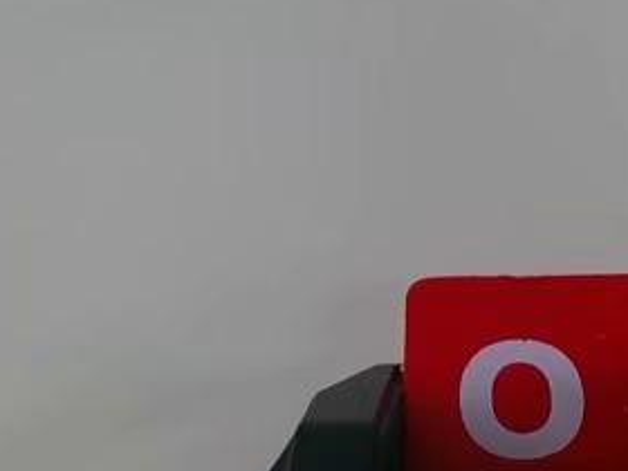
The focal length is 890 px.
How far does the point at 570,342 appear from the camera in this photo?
0.090m

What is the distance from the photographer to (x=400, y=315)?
0.113 meters

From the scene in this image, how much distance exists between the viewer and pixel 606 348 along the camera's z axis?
3.52 inches

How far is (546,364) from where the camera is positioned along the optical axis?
89 millimetres

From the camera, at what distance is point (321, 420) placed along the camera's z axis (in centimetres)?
7.7

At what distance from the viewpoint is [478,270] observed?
0.115 meters

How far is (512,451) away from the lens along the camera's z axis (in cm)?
8.6

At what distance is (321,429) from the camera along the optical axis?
76 millimetres

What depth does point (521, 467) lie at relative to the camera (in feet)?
0.278
